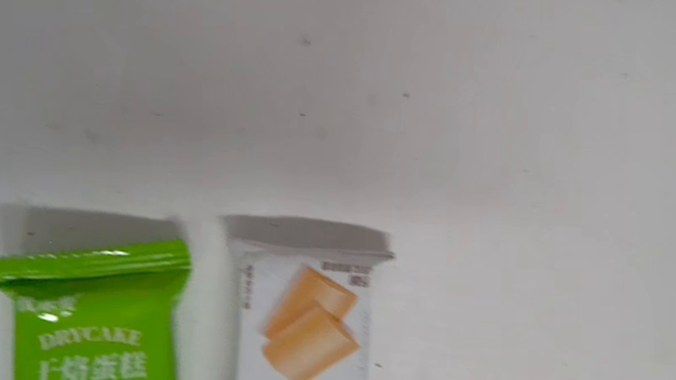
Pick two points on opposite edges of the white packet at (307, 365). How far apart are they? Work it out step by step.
True size ≈ 4.0 cm
Edges: (237, 359), (367, 371)
Apparent size = √((367 - 237)² + (371 - 359)²) = 131 px
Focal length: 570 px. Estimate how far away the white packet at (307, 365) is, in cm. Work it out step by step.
Depth = focal length × true size / apparent size = 570 × 4.0 / 131 = 17.4 cm
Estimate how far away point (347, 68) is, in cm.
19.4
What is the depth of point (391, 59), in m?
0.20
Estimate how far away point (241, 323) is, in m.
0.17
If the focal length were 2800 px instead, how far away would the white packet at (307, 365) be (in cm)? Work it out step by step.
Depth = focal length × true size / apparent size = 2800 × 4.0 / 131 = 85.5 cm
